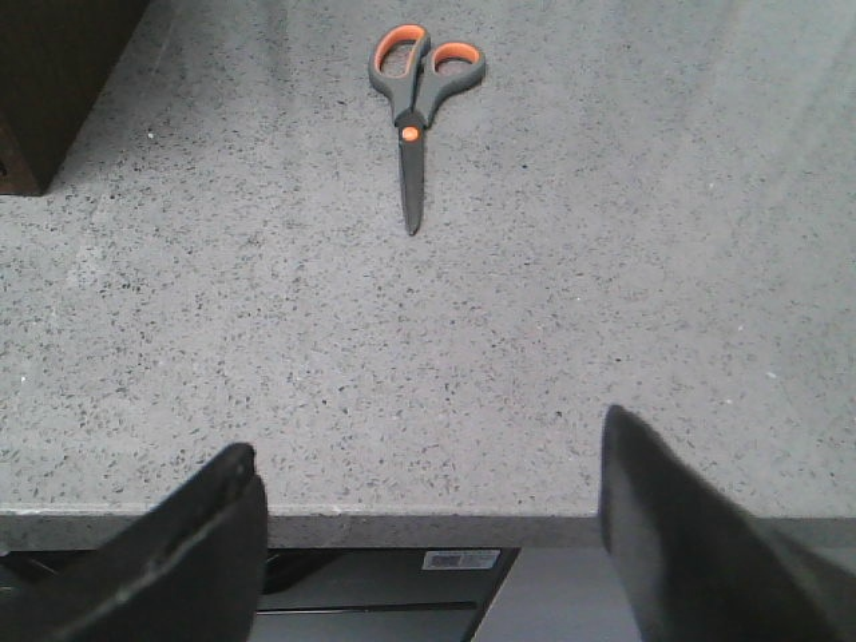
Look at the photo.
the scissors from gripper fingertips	0.36 meters
